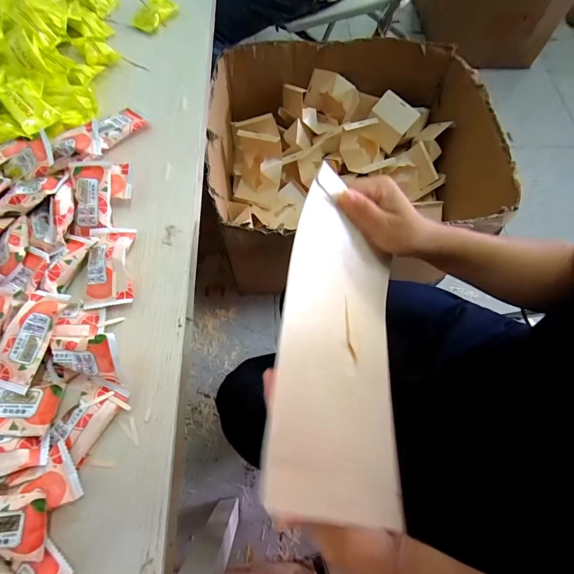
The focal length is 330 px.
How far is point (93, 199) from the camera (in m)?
0.294
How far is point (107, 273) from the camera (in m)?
0.278
